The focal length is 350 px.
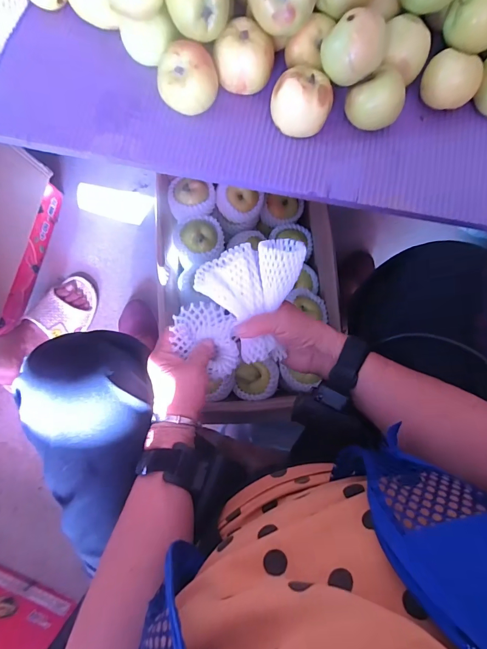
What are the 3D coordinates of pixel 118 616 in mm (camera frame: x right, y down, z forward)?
(-93, 218, 262)

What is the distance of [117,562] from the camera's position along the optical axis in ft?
0.94

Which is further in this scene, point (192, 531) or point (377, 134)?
point (377, 134)

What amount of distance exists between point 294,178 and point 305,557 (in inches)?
14.04

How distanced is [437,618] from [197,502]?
0.769 feet

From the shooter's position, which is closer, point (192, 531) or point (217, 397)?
point (192, 531)

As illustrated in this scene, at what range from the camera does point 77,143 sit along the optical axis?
39.8 centimetres

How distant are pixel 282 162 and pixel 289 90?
2.71 inches

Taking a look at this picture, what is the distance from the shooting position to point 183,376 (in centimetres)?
36.0

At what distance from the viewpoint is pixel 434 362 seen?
1.242 ft

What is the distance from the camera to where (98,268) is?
0.81 meters

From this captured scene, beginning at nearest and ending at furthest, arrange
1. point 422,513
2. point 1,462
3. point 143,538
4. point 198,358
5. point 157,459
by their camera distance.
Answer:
point 422,513 < point 143,538 < point 157,459 < point 198,358 < point 1,462

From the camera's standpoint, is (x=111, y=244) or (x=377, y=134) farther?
(x=111, y=244)

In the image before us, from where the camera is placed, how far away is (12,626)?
1.963 ft

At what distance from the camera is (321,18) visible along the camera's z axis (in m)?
0.35

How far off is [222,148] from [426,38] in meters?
0.24

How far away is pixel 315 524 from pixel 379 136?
400 millimetres

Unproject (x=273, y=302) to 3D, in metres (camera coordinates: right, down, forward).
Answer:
(0.033, -0.023, 0.378)

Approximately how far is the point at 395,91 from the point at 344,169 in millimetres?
84

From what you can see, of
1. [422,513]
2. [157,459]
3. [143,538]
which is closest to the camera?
[422,513]

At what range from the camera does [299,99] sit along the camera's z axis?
349 mm

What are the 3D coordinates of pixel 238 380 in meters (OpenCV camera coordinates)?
(-0.008, 0.091, 0.572)

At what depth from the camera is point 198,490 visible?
1.155 ft
